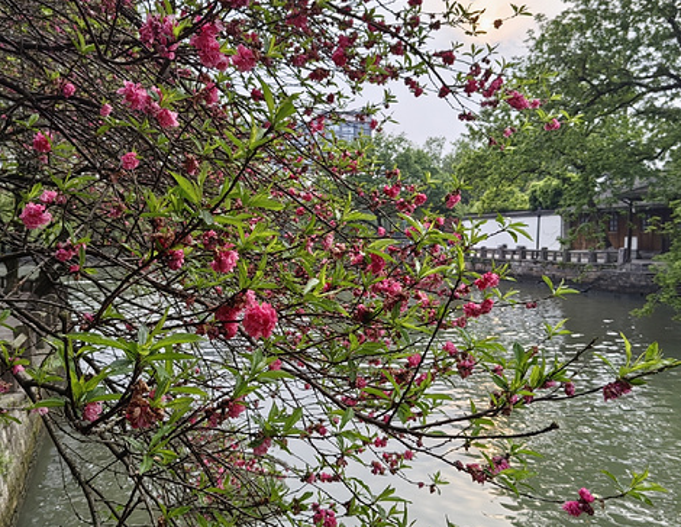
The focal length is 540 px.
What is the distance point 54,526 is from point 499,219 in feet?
19.5

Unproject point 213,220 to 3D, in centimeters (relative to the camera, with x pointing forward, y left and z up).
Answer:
(150, 36, 12)

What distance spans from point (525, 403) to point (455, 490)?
19.1 feet

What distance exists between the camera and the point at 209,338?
1.98 m

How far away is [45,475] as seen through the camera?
23.0 feet

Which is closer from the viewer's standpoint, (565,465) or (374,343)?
(374,343)

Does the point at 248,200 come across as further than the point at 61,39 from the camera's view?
No

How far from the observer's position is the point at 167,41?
6.57 feet

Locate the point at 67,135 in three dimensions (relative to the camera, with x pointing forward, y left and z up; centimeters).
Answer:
(213, 110, 52)

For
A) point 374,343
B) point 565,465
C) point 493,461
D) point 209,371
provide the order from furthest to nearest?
point 565,465, point 209,371, point 493,461, point 374,343

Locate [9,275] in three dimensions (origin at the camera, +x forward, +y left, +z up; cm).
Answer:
(519, 330, -12)

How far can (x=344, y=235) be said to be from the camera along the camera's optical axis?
2.54 metres

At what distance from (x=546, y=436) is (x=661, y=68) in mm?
13066

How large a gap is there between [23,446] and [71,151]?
16.9 feet

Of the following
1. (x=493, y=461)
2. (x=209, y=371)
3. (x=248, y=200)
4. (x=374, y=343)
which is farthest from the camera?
(x=209, y=371)

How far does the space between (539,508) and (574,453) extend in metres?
1.84

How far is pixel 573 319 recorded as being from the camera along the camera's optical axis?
20458 mm

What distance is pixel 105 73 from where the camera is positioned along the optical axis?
10.7 feet

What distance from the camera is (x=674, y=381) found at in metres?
12.2

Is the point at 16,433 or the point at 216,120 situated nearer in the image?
the point at 216,120

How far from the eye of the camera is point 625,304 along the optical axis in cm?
2333

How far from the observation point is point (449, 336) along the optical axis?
8.43m

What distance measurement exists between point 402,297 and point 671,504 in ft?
22.4
